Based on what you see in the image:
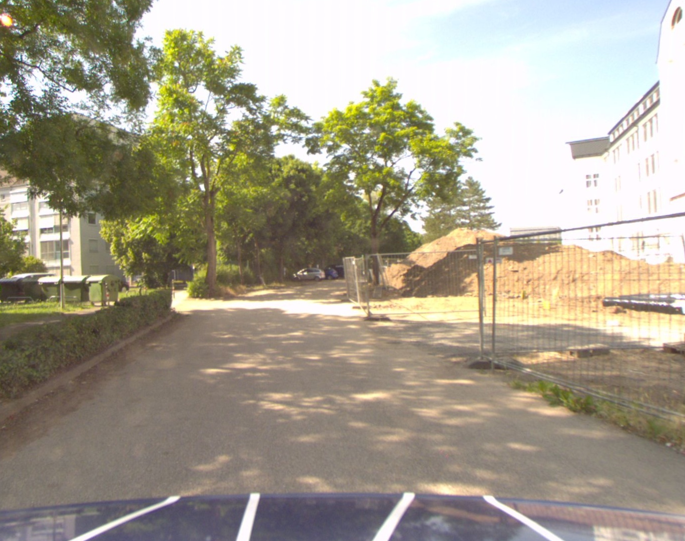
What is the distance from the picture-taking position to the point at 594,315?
15215 millimetres

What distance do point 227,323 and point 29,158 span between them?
29.2ft

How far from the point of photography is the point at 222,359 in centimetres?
868

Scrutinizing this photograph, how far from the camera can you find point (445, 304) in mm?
18798

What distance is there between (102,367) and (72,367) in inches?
40.0

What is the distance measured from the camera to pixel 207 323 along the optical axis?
14.1m

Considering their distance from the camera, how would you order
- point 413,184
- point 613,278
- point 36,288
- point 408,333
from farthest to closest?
point 413,184
point 36,288
point 613,278
point 408,333

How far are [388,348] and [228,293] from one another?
1672 cm

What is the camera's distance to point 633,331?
12.4m

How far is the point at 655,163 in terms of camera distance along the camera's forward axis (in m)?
56.0

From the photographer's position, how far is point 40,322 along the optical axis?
1299cm

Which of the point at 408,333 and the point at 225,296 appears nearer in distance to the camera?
the point at 408,333

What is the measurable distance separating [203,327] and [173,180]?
461cm

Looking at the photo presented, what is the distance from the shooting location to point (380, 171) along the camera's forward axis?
23.5 metres

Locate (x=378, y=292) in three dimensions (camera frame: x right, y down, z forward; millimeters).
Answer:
(1542, 1084, 23561)

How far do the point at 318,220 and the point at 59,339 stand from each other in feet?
104

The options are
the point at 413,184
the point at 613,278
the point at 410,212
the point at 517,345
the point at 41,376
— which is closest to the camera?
the point at 41,376

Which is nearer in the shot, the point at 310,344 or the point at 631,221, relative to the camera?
the point at 310,344

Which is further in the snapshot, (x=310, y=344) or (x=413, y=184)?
(x=413, y=184)

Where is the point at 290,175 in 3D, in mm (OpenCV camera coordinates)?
(-4191, -7241, 34725)

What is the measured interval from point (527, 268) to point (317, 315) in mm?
10497

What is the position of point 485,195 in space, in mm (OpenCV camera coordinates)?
(23573, -13024, 84998)

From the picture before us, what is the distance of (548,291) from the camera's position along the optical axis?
20.5 metres
